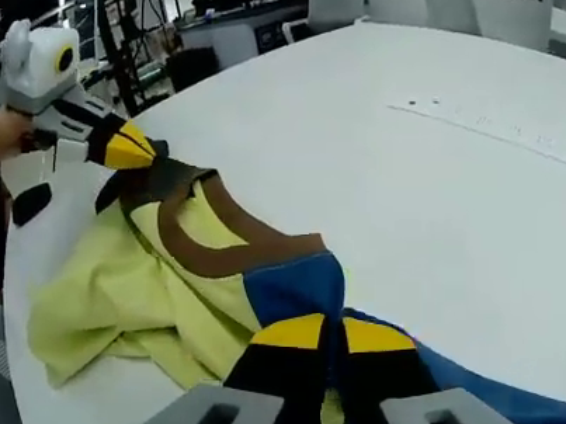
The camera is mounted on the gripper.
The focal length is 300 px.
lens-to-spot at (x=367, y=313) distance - 17.3 centimeters.
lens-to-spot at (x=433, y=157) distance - 26.7 centimeters.
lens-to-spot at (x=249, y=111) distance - 43.3 centimeters.
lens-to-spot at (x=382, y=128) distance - 32.5 centimeters.
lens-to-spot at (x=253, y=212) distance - 26.3 centimeters.
